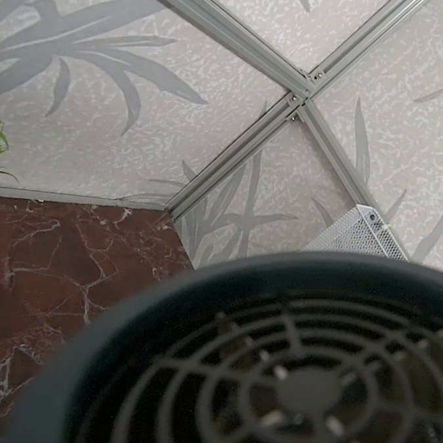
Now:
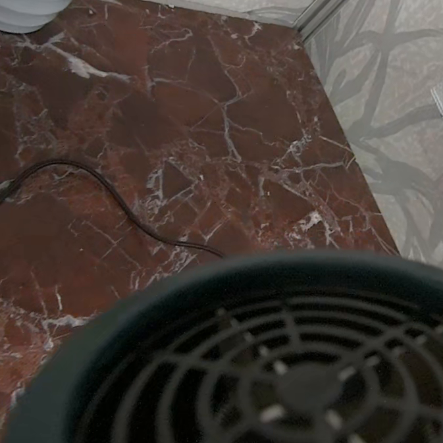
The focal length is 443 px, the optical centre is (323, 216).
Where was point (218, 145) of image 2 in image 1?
[76, 327]
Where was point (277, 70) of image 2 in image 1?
[144, 249]
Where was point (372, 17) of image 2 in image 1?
[234, 203]
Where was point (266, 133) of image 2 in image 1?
hidden
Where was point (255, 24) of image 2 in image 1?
[126, 209]
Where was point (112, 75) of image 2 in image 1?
out of view
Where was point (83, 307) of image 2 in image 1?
out of view
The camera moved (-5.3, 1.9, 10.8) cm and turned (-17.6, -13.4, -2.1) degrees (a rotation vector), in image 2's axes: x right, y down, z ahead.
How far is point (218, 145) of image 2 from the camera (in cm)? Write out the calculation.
Same point in image 1: (76, 327)
Lens distortion: small, but non-square pixels can throw off triangulation
Estimated depth ≈ 57.7 cm
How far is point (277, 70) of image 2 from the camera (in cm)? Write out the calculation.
Same point in image 1: (144, 249)
Lens distortion: small, but non-square pixels can throw off triangulation
Estimated depth ≈ 73.3 cm
